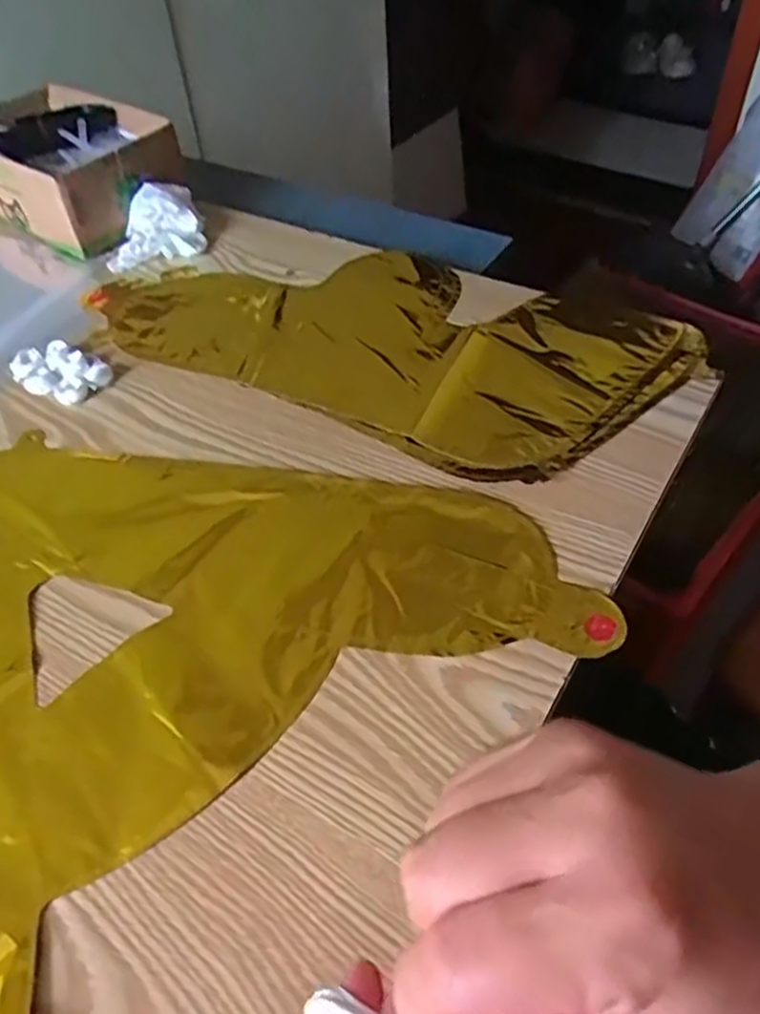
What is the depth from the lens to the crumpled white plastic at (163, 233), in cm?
62.9
